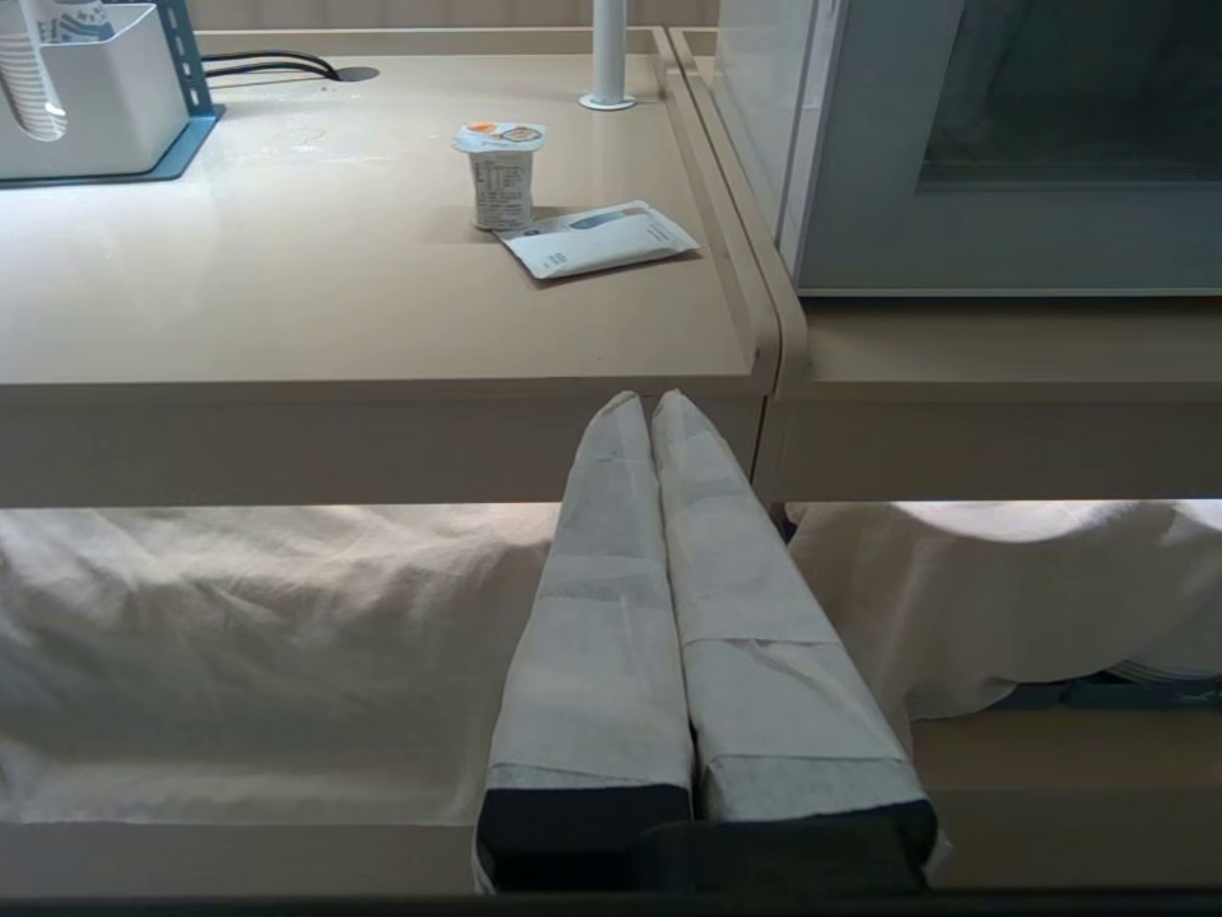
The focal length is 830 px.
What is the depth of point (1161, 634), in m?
0.77
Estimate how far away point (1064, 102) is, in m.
0.44
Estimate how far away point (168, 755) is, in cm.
81.8
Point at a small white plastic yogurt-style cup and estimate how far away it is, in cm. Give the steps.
Position in the image: (500, 144)
Endpoints: (500, 122), (500, 229)
Apparent size = 229 - 122 = 107 px
Real size: about 7.6 cm
Distance = focal length * real size / apparent size = 830 * 7.6 / 107 = 59.0 cm
